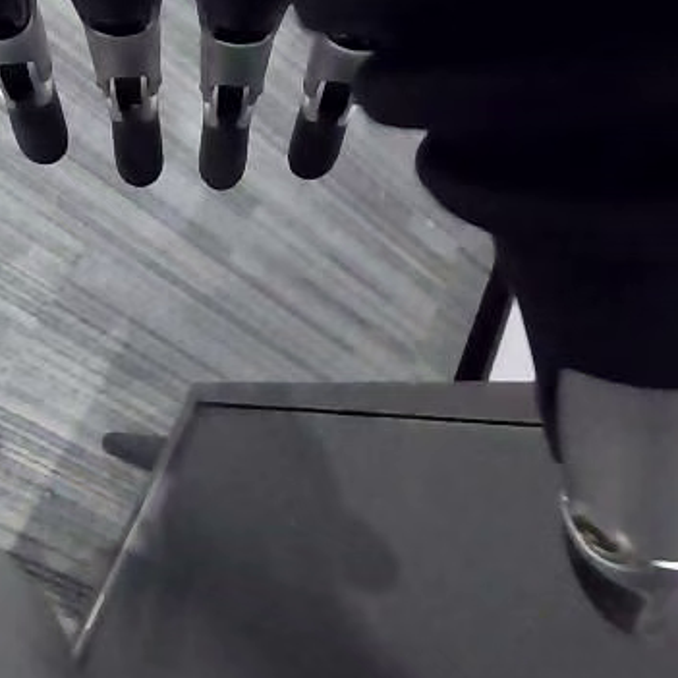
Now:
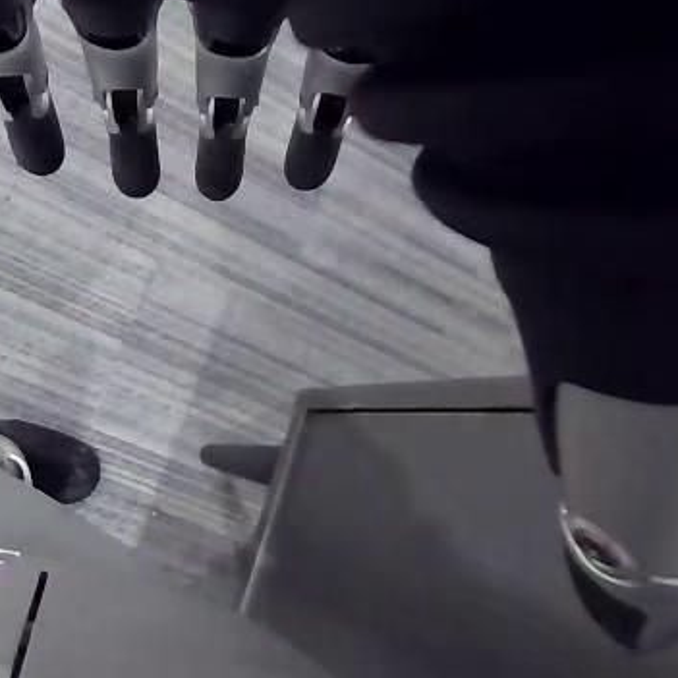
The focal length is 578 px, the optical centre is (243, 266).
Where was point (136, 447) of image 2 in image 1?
[38, 426]
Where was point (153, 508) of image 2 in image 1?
[47, 490]
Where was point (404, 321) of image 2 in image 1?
[320, 335]
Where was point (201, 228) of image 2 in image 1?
[134, 219]
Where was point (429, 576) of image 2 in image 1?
[280, 566]
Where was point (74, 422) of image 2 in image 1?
out of view
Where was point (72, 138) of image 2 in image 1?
hidden
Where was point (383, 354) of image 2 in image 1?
[295, 364]
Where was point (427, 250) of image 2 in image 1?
[351, 270]
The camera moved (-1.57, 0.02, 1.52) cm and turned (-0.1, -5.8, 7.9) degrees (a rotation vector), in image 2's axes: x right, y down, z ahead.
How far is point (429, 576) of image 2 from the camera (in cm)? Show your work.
Match in image 1: (280, 566)
Lens distortion: small
Corrected for the turn = (280, 566) rotated by (0.1, 5.8, -7.9) degrees = (381, 557)
Shift in x = 381 - 429 = -48 px
Pixels from centre = 381 - 243 = 138 px
Depth = (focal length * move right - pixels from centre * move ahead) / shift = (578 * (-1.57) - 138 * 1.52) / (-48) = (-907.46 - 209.76) / (-48) = -1117.22 / (-48) = 23.3 cm
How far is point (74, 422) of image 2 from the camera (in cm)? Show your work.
Match in image 1: out of view, so can't triangulate
Estimated depth ≈ 57.4 cm
